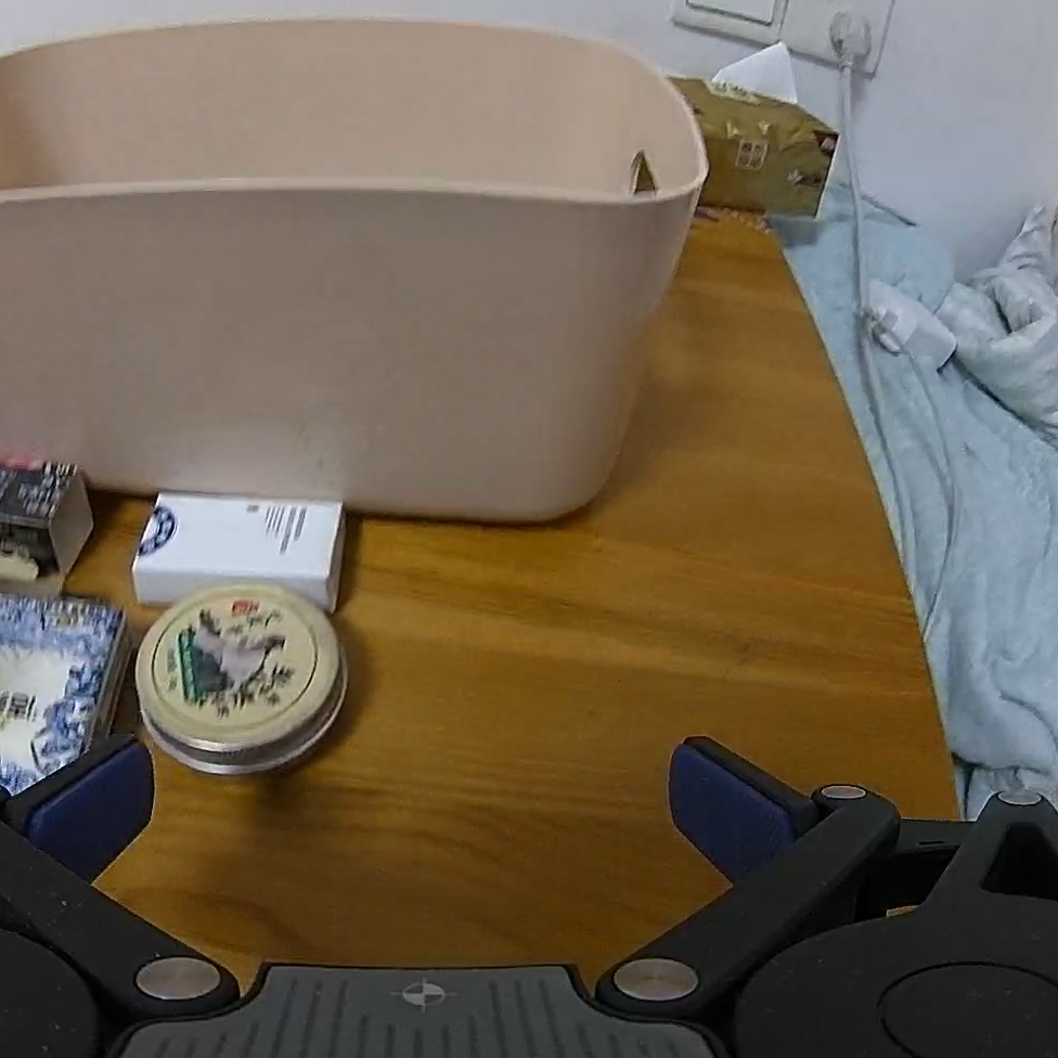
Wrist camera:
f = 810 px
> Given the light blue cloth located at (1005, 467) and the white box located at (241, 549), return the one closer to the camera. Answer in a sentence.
Between the light blue cloth located at (1005, 467) and the white box located at (241, 549), the lens is nearest to the white box.
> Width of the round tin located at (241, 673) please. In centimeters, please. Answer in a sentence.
The estimated width of the round tin located at (241, 673) is 5.3 cm.
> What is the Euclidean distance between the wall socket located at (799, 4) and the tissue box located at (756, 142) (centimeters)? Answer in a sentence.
Measured in 3D, the distance from the wall socket located at (799, 4) to the tissue box located at (756, 142) is 20.0 cm.
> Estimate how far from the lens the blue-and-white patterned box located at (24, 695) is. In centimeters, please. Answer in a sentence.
The distance from the camera to the blue-and-white patterned box located at (24, 695) is 18.5 cm.
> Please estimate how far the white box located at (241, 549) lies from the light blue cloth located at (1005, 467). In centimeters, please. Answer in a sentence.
The real-world distance between the white box located at (241, 549) and the light blue cloth located at (1005, 467) is approximately 45.2 cm.
